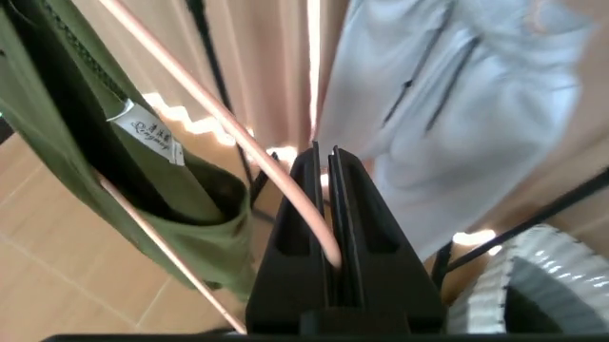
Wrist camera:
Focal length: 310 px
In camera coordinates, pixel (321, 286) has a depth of 8.2cm.
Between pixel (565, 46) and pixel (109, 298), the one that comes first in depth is pixel (565, 46).
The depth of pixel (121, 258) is 113.3cm.
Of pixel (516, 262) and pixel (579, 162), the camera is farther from pixel (516, 262).
